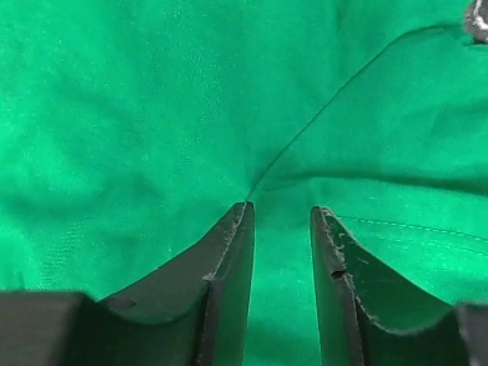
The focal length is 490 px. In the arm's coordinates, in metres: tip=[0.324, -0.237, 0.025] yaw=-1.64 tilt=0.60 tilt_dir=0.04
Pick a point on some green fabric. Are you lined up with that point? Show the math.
Green fabric: at (137, 45)
Going straight down, the gripper lands at: (282, 217)
Gap right in the picture ≈ -0.042 m
Gap up in the picture ≈ 0.052 m
Picture right, in the arm's axes = (cos(yaw), sin(yaw)) = (cos(-1.64), sin(-1.64)) = (-0.069, -0.998)
Picture up, in the arm's axes = (-sin(yaw), cos(yaw)) = (0.998, -0.069)
Move = gap right × picture right + gap up × picture up = -0.042 × (-0.069, -0.998) + 0.052 × (0.998, -0.069) = (0.055, 0.038) m
Target = tip + move = (0.324, -0.237) + (0.055, 0.038) = (0.379, -0.199) m
Length of the move = √(0.055² + 0.038²) = 0.067 m
Lined up (within 0.02 m)? 0.067 ≥ 0.02, so no
